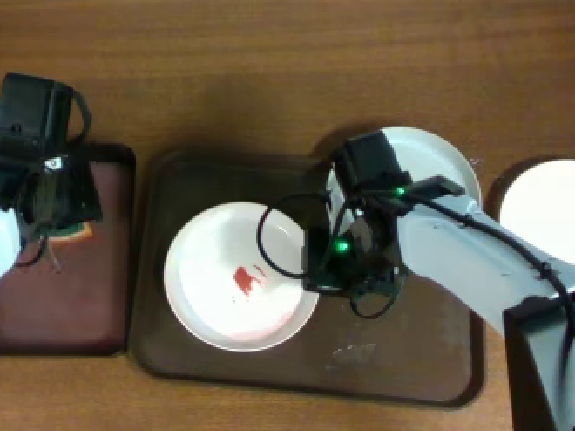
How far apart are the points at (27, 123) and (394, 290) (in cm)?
43.3
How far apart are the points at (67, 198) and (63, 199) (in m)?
0.019
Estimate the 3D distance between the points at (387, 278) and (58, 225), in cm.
35.3
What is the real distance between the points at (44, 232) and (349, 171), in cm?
29.9
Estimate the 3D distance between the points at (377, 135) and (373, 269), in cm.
13.7
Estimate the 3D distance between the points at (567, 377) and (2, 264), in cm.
37.5
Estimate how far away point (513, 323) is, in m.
0.482
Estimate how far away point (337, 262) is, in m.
0.825
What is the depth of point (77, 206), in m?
0.759
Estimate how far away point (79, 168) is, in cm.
75.9
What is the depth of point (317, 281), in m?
0.826
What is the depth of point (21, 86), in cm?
63.5
